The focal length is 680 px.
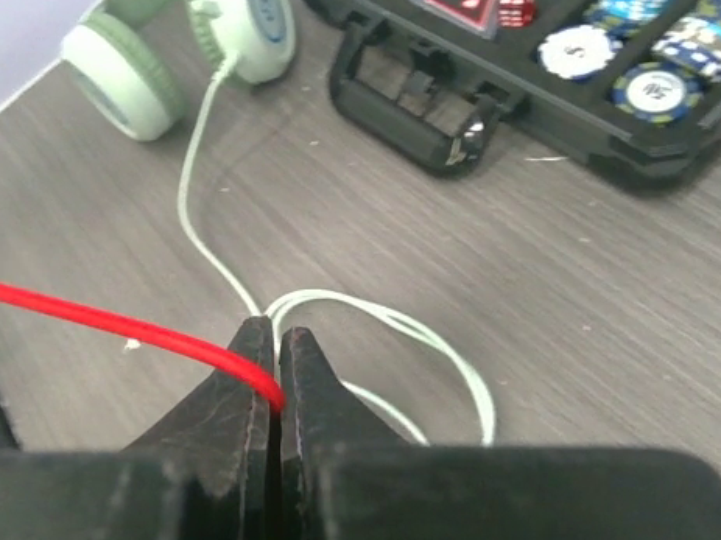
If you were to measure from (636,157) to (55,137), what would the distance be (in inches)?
18.23

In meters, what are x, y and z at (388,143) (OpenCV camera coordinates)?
(0.018, -0.087, 0.466)

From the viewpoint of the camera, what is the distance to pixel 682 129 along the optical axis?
1.170 feet

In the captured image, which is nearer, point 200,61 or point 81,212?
point 81,212

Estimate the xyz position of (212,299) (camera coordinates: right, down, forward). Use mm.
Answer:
(-100, 20, 445)

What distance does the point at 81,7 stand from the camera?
0.686m

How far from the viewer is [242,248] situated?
0.459 m

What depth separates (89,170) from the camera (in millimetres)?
536

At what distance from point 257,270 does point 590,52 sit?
240mm

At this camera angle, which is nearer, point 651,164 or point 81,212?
point 651,164

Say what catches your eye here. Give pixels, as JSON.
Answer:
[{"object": "mint cable", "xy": [182, 189]}]

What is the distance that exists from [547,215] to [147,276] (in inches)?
10.64

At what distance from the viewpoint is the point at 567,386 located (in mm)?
362

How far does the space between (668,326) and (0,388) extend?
0.428 m

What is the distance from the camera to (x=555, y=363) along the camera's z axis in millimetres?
369

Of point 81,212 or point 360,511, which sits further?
point 81,212

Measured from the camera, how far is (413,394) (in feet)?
1.246

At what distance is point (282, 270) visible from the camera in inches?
17.38
